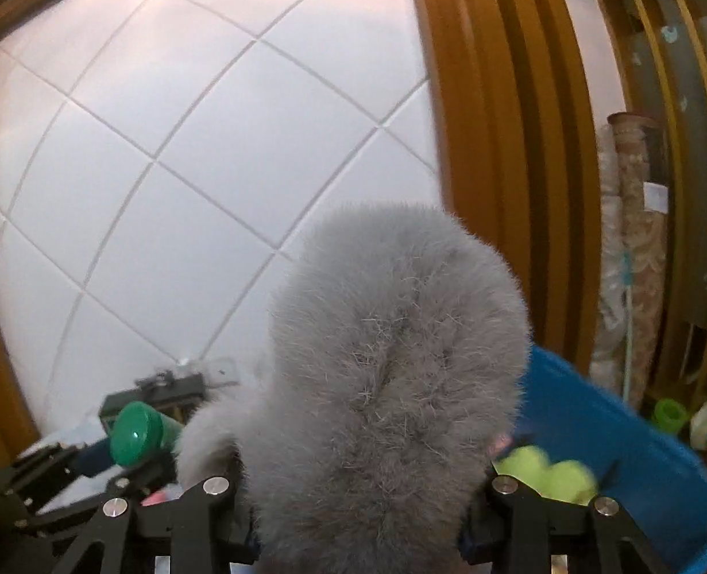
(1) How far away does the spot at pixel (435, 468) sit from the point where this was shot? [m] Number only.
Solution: 0.069
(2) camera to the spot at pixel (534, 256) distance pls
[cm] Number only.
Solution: 83.7
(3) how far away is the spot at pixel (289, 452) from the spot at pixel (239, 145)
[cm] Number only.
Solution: 87.6
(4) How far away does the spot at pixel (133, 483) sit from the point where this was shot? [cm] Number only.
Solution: 11.5
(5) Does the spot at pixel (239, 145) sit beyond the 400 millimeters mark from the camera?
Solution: yes
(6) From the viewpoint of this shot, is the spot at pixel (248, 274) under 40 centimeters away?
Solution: no
